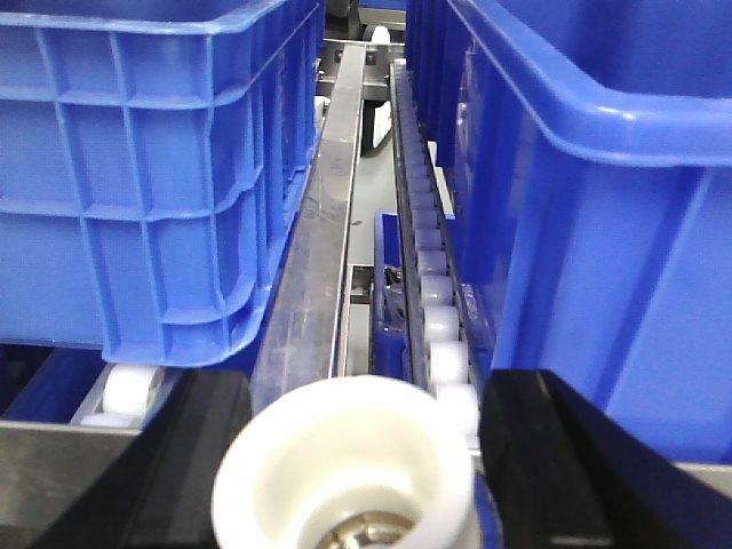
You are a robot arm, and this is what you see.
I want the one farther from the camera, point (x=691, y=355) or the steel rail at (x=326, y=229). Answer in a sentence.
The farther one is the steel rail at (x=326, y=229).
What's the depth of point (x=149, y=214) in this frame? Tell me briefly.
Estimated at 25.1 cm.
Give an estimate of the distance between point (x=153, y=476) and the steel rail at (x=326, y=229). Answer in a sentence.
They're about 36.8 cm apart.
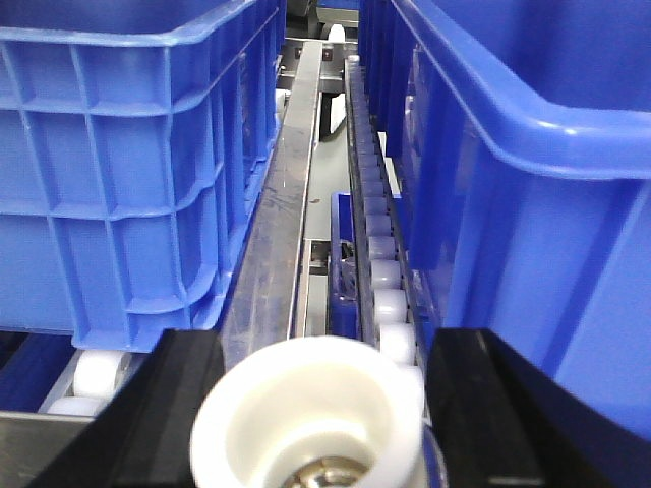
I want the one farther from the camera, the white cup-shaped valve at (x=309, y=418) or the roller track at (x=382, y=273). Answer in a sentence.
The farther one is the roller track.
What's the depth of point (x=519, y=150) in this frame? Tell me briefly.
Estimated at 15.5 cm.
Give an estimate of the distance between the roller track at (x=382, y=273) and the white cup-shaped valve at (x=309, y=418). Answer in a sentence.
They're about 26.7 cm apart.
